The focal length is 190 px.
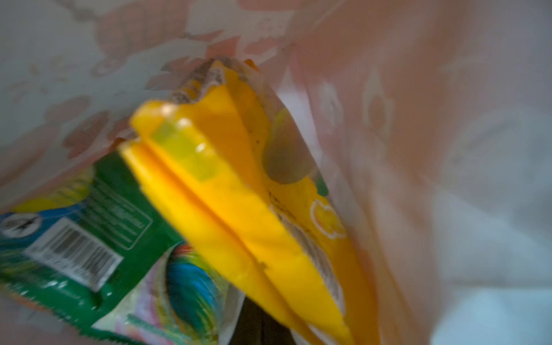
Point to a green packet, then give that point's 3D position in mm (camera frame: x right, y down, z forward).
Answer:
[104,215], at (-80, 20, 97)

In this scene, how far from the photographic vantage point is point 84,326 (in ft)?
0.28

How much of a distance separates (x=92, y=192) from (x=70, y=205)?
1.0 cm

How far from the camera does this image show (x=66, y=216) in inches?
3.62

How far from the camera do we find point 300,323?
7.3cm

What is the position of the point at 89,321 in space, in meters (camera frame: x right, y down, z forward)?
(-0.078, 0.062, 0.086)

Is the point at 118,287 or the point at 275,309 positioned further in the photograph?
the point at 118,287

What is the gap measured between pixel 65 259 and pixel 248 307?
0.08m

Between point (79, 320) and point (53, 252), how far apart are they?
3.0 cm

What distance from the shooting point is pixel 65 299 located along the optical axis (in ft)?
0.27

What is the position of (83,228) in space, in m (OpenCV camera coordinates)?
(-0.087, 0.025, 0.092)

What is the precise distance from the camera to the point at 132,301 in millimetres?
90

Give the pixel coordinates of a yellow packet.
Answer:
(239,209)

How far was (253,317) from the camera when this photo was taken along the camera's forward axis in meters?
0.07

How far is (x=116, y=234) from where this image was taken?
9.6 centimetres

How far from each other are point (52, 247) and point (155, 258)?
0.04m

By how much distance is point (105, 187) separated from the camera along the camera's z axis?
0.10 meters

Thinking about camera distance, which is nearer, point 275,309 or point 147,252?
point 275,309
